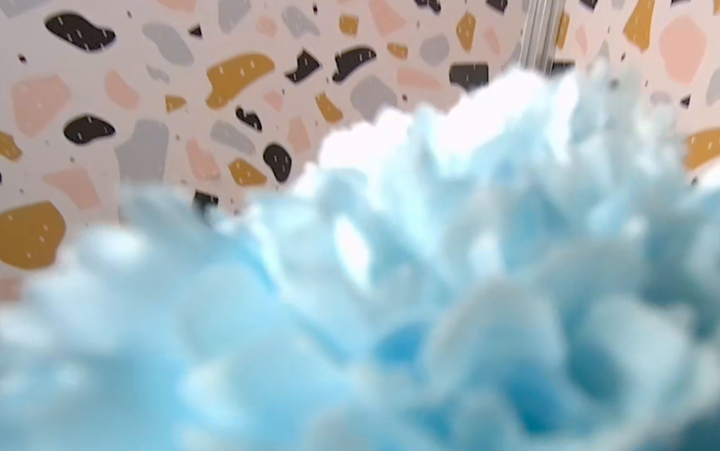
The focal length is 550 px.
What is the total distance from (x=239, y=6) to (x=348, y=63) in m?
0.12

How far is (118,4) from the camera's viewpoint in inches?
22.49

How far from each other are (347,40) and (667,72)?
350 millimetres

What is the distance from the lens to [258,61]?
0.62m

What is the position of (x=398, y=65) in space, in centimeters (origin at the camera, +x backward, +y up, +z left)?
(-66.6, 17.4, -5.2)

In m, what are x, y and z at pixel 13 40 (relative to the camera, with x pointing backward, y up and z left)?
(-0.557, 0.143, 0.281)

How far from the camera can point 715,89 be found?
48.0 centimetres

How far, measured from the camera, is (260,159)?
654 millimetres

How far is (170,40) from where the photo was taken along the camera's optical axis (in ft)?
1.95

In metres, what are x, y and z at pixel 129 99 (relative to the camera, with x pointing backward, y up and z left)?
(-0.598, 0.109, 0.209)

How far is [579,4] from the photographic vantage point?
0.64m

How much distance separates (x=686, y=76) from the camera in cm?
51.0

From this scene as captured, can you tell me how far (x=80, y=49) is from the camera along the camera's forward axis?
574 millimetres

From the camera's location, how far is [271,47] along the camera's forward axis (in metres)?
0.62

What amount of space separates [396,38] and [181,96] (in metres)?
0.23
